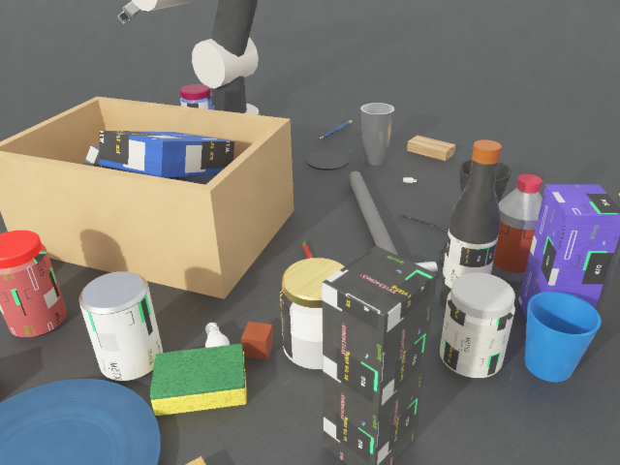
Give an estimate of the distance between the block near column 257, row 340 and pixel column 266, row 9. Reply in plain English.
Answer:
The block near column 257, row 340 and pixel column 266, row 9 sit about 2.283 meters from each other.
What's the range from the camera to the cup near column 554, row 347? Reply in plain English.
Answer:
The depth of the cup near column 554, row 347 is 0.588 meters.
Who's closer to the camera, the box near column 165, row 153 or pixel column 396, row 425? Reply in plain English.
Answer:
The nearer to the camera, of the box near column 165, row 153 and pixel column 396, row 425, is pixel column 396, row 425.
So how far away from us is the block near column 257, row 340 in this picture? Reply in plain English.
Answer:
Looking through the camera, the block near column 257, row 340 is about 0.646 meters away.
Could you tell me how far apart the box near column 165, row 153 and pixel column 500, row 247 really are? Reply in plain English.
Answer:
Measured in 3D, the distance from the box near column 165, row 153 to pixel column 500, row 247 is 0.482 meters.
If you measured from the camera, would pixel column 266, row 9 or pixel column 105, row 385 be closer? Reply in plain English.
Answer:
Between pixel column 266, row 9 and pixel column 105, row 385, the one that comes first in depth is pixel column 105, row 385.
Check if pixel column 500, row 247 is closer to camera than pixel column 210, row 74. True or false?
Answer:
True
